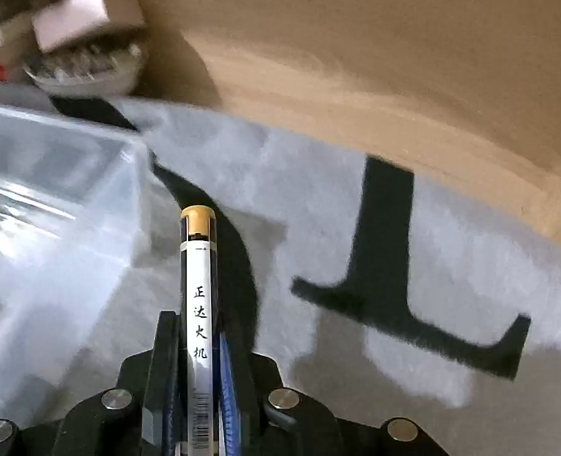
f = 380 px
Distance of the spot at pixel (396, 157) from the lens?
Somewhere near 0.360 metres.
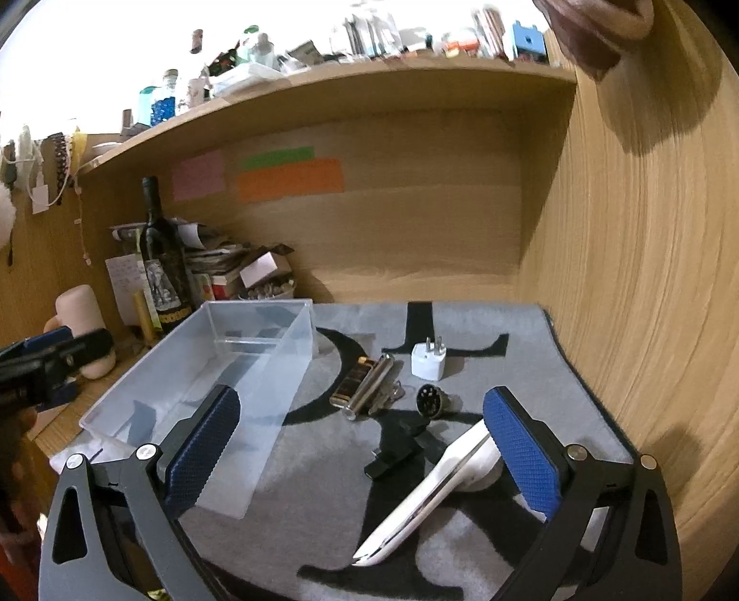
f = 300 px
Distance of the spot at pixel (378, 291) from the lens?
Somewhere near 0.563 metres.
